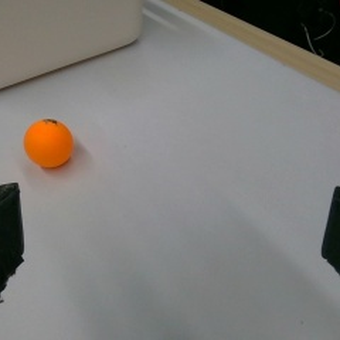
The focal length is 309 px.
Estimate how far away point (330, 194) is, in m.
0.25
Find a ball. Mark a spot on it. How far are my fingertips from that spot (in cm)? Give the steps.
Where the fingertips would meet: at (165, 188), depth ≈ 11.2 cm
Ball: at (50, 143), depth ≈ 24.2 cm
Ahead = object depth - fingertip depth = 24.2 - 11.2 = 13.0 cm
Right of the fingertips ≈ -8.0 cm
Down from the fingertips ≈ -2.7 cm
Distance = √(ahead² + right² + down²) = √(13.0² + (-8.0)² + (-2.7)²) = 15.5 cm
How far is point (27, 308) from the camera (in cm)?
19.1
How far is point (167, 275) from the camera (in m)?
0.20
